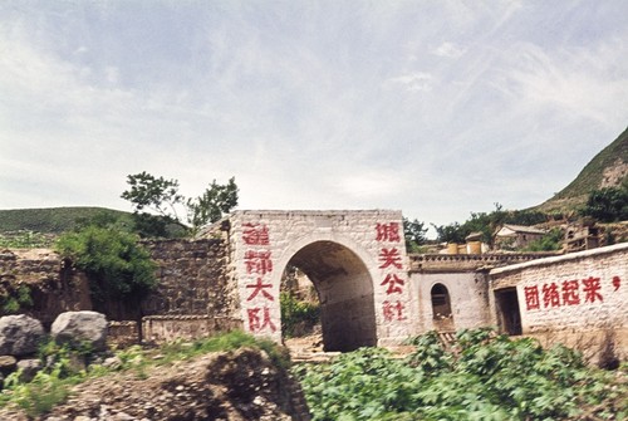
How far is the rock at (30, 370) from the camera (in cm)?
816.4
